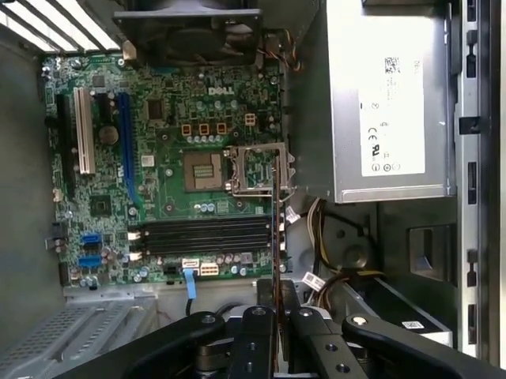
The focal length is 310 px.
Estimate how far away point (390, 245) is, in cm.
32.6
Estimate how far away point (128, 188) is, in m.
0.329
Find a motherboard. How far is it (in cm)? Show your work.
Location: (164, 153)
Edge pixels: (52, 173), (290, 161)
Size in the image = √((290 − 52)² + (173 − 161)²) = 238 px
Real size ≈ 24.8 cm
Depth = focal length × real size ÷ size in the image = 310 × 24.8 ÷ 238 = 32.3 cm
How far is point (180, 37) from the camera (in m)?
0.220
